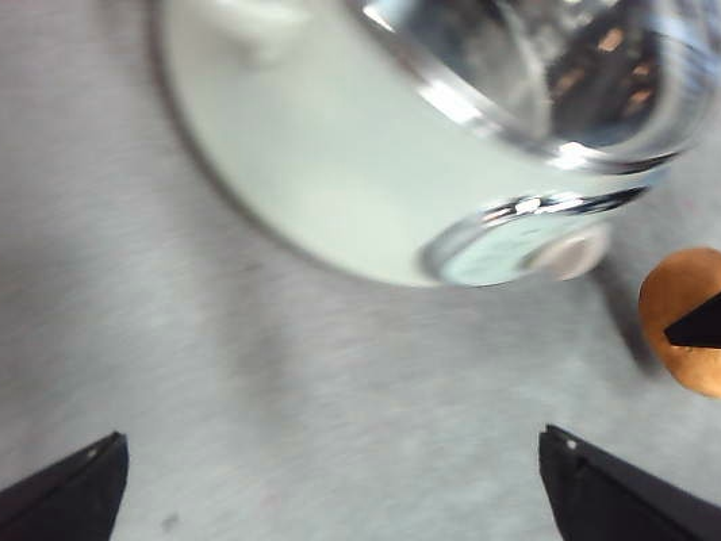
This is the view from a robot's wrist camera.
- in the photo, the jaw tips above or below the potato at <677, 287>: Below.
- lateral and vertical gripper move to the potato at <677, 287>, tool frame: Right by 20cm, then down by 3cm.
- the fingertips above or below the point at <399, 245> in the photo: Below.
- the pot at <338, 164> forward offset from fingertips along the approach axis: 13cm.
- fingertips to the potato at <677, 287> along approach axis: 23cm.
